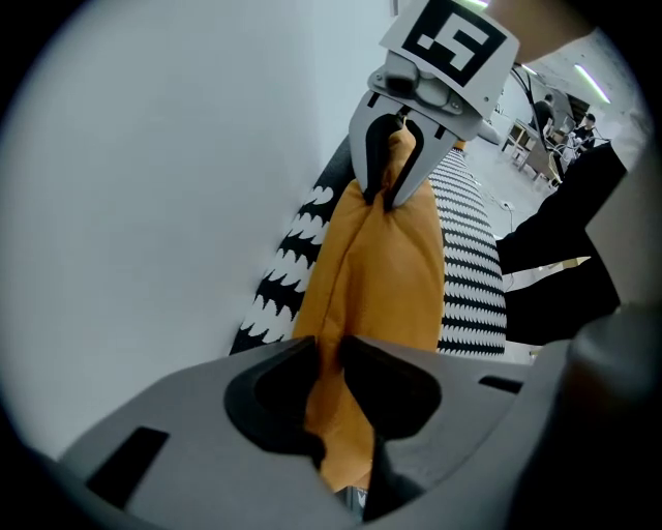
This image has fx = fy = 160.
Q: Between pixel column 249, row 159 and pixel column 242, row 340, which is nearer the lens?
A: pixel column 249, row 159
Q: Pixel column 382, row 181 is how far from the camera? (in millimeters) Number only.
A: 173
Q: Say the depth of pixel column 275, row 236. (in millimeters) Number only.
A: 229
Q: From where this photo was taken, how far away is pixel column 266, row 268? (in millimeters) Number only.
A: 225
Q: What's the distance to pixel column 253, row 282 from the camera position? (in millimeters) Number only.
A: 206
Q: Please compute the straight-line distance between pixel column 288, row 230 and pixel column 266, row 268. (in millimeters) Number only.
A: 73
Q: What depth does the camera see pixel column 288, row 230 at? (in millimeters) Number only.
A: 251
